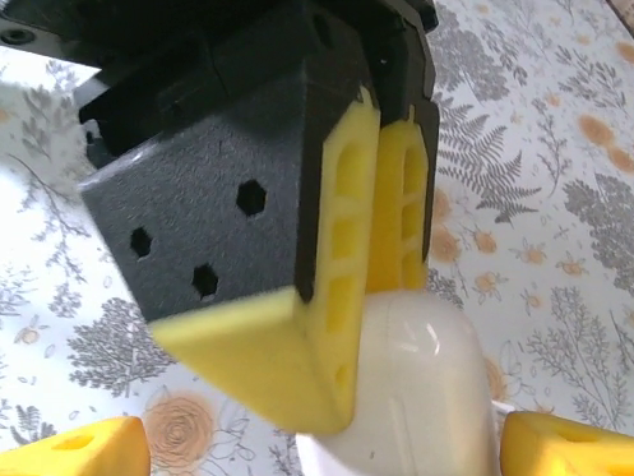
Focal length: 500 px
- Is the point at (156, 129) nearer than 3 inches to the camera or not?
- no
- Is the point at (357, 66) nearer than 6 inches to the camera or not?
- yes
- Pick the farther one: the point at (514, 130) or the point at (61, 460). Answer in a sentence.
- The point at (514, 130), it's more distant.
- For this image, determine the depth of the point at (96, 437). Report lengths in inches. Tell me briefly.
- Close to 3.2 inches.
